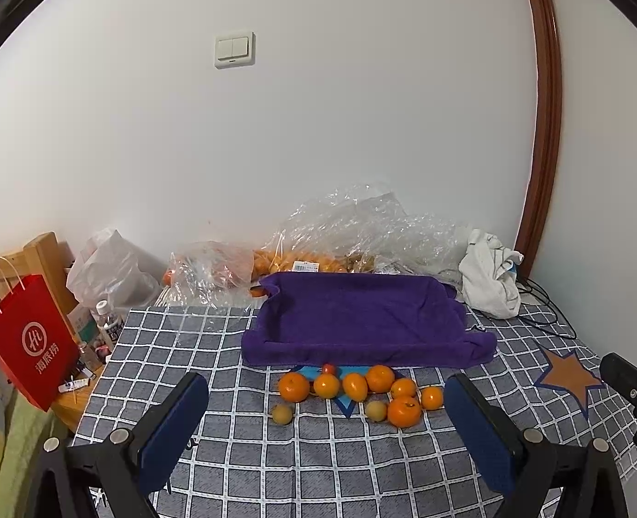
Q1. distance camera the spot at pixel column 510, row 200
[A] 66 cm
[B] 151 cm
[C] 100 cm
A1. A

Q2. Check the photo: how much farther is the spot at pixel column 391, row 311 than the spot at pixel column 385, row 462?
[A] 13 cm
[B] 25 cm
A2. B

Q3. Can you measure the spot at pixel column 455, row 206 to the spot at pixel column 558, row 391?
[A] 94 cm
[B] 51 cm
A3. B

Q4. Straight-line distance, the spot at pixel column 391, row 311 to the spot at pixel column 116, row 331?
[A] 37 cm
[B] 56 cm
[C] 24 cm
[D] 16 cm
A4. B

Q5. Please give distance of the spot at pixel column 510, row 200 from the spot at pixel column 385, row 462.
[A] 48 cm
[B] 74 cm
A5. B

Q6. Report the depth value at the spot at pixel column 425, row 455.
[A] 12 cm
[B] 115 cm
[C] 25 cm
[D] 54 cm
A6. C

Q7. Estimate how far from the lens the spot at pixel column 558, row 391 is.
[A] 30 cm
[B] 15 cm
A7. A

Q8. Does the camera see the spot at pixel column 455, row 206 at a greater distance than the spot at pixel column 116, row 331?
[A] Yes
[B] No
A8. A

